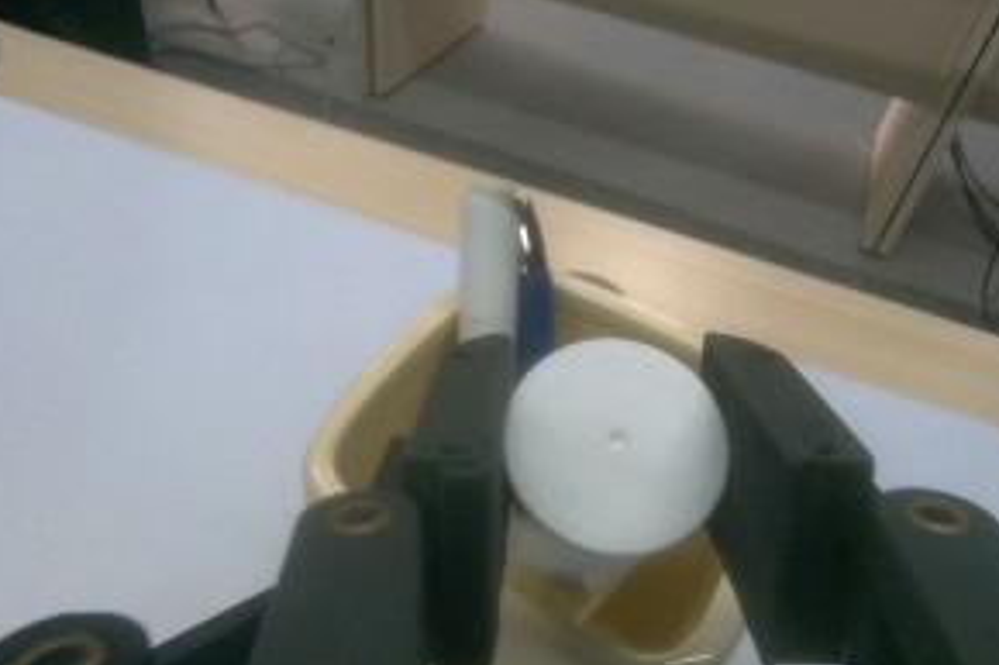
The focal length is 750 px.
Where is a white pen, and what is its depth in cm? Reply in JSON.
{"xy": [490, 256], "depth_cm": 14.6}
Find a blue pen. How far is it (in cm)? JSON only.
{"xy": [539, 301], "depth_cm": 16.0}
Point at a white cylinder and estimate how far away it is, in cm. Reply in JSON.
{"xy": [614, 432], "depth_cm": 9.0}
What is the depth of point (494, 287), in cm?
14.8
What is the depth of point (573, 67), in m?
2.011
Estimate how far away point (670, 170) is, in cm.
171.7
